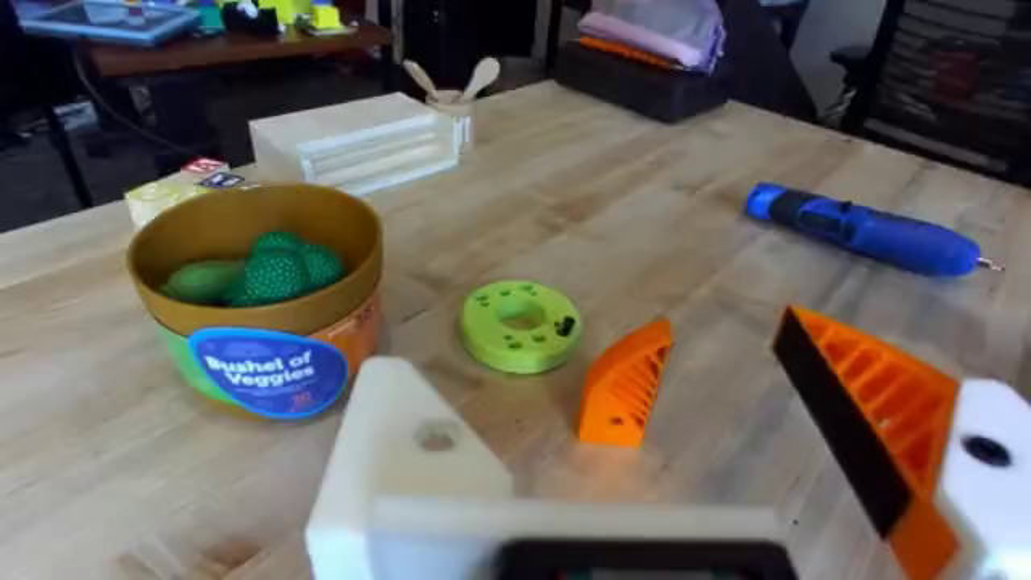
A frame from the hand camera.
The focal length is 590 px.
Edge to edge, the blue screwdriver spans 44 mm.
The Euclidean distance from the blue screwdriver @ (x=864, y=229) to the orange fin @ (x=872, y=401) measures 504 mm.
Measured from the camera, the orange fin is 132 mm away.
